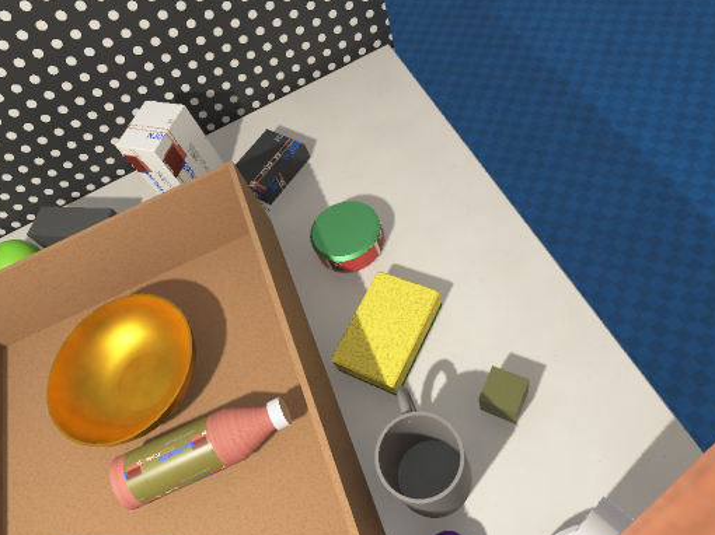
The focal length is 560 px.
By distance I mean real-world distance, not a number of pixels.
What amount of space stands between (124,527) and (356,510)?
0.942 feet

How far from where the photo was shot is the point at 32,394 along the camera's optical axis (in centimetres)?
67.8

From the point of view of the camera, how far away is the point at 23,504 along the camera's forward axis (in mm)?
605

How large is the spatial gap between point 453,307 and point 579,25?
1.365 meters

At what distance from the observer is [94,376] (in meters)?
0.651

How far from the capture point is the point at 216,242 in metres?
0.716

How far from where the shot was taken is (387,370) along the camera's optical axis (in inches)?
21.73

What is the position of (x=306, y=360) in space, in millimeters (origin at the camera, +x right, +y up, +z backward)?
(-47, -86, -511)

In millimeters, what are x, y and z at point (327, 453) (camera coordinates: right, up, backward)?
(-24, -147, -434)

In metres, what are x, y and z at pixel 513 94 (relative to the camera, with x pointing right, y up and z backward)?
(0.430, 0.476, -1.551)

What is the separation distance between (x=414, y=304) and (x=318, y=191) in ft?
0.772

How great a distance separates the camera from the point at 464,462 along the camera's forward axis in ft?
1.438

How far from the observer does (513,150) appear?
4.768ft

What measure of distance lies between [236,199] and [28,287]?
0.884 feet

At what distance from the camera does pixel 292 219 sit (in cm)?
72.3

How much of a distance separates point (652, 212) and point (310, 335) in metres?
0.997

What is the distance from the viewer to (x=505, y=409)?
50.1cm
